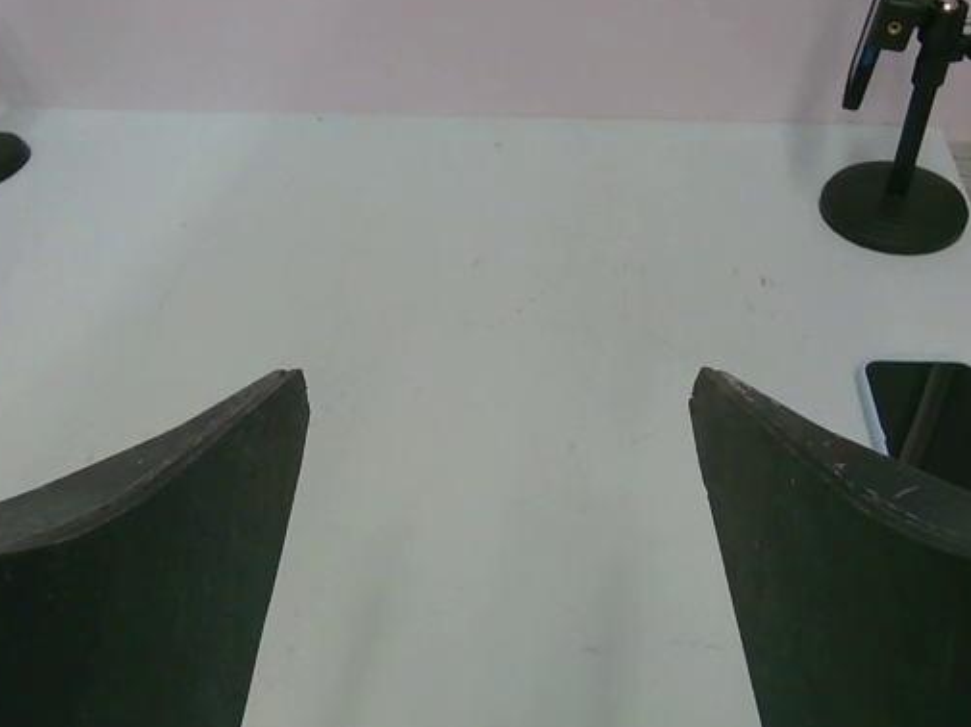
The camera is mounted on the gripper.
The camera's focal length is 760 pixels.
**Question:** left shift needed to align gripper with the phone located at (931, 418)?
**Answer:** no

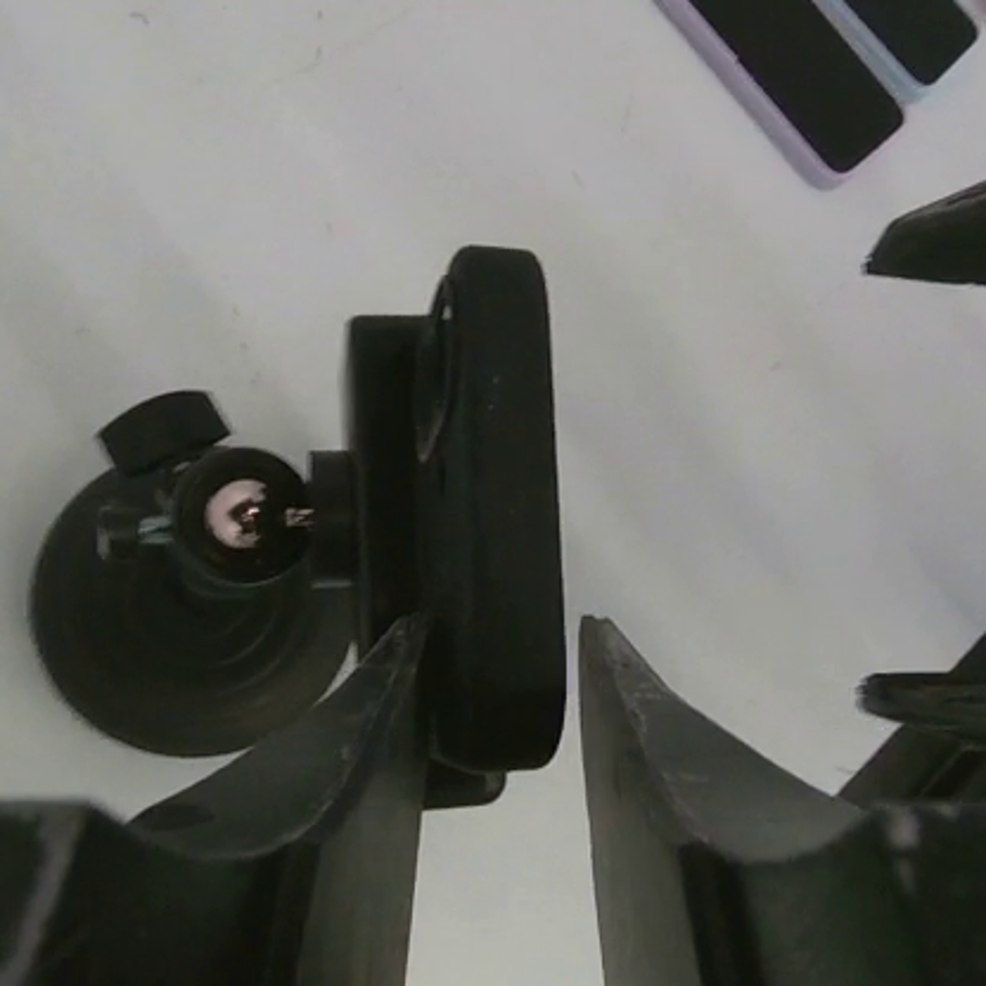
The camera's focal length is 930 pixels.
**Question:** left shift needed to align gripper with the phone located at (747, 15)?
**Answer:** no

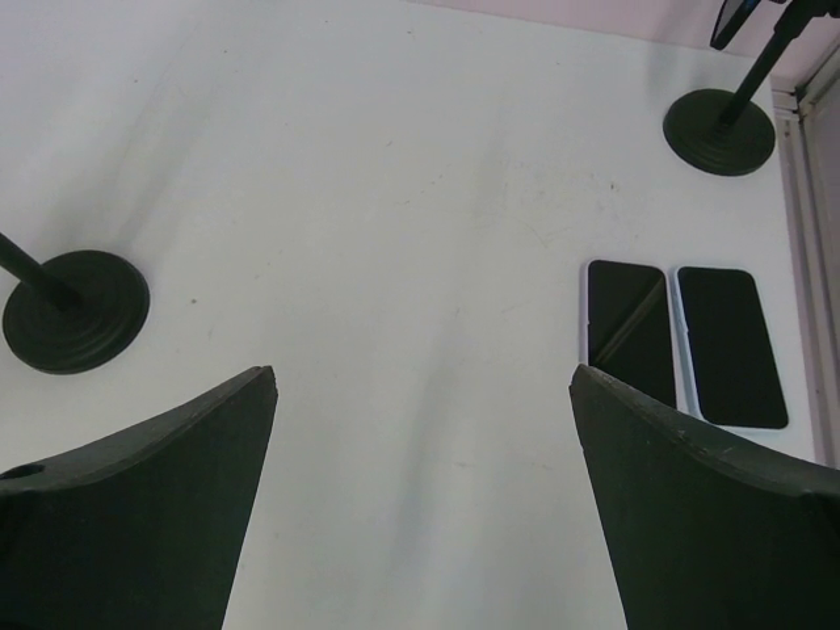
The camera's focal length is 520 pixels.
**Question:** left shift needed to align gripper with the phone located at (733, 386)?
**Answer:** no

